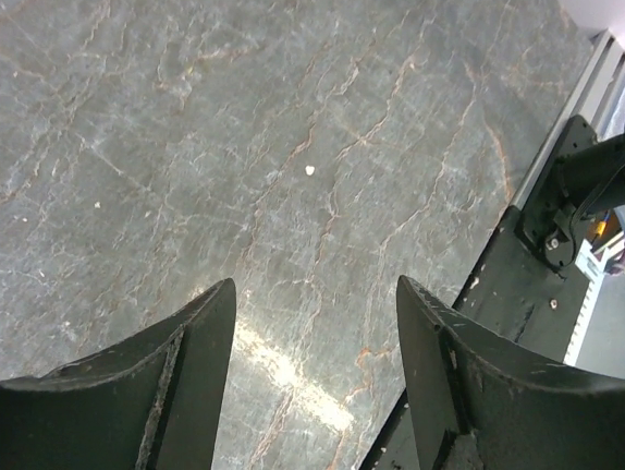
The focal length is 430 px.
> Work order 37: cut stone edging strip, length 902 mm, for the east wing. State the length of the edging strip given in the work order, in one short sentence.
The edging strip is 902 mm long.
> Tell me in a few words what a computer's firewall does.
Filters network traffic for security
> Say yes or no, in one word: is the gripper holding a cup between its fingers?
No
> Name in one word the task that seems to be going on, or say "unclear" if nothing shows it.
Unclear
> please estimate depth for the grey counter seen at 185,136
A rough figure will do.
I'd estimate 0.27 meters.
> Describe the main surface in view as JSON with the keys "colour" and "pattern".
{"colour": "grey", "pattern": "marbled with brownish veins"}
